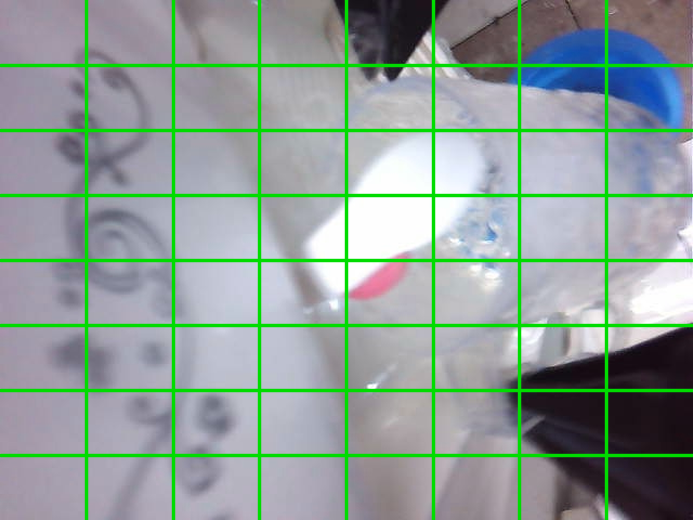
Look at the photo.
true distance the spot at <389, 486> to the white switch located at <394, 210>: 6.1 centimeters
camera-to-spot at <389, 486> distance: 11.0 centimeters
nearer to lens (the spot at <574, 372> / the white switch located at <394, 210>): the white switch located at <394, 210>
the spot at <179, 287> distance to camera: 7.5 centimeters
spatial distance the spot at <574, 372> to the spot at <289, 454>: 8.9 centimeters
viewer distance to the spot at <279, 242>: 10.3 centimeters
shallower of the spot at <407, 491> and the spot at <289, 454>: the spot at <289, 454>
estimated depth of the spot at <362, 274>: 10.9 centimeters
